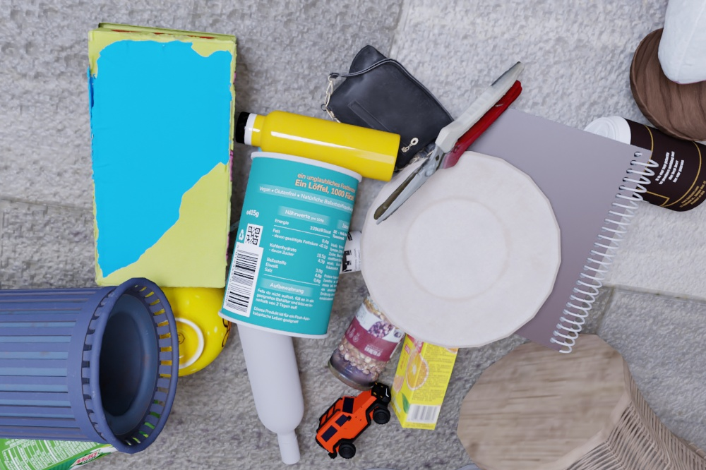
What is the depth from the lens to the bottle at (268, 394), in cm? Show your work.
Edges: (262, 330), (293, 464)
Physical size across the view ≈ 14.7 cm
Apparent size = √((293 - 262)² + (464 - 330)²) = 138 px
Focal length ≈ 650 px
Distance = focal length · physical size / apparent size = 650 · 14.7 / 138 = 69.2 cm
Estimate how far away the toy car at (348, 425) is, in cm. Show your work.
Edges: (323, 448), (387, 385)
Physical size across the view ≈ 10.0 cm
Apparent size = √((387 - 323)² + (448 - 385)²) = 90 px
Distance = focal length · physical size / apparent size = 650 · 10.0 / 90 = 72.2 cm
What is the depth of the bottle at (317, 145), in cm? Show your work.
Edges: (234, 126), (396, 158)
Physical size across the view ≈ 14.8 cm
Apparent size = √((396 - 234)² + (158 - 126)²) = 165 px
Distance = focal length · physical size / apparent size = 650 · 14.8 / 165 = 58.3 cm
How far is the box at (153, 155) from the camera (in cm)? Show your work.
Edges: (162, 28), (162, 286)
Physical size across the view ≈ 22.9 cm
Apparent size = 286 - 28 = 258 px
Distance = focal length · physical size / apparent size = 650 · 22.9 / 258 = 57.7 cm
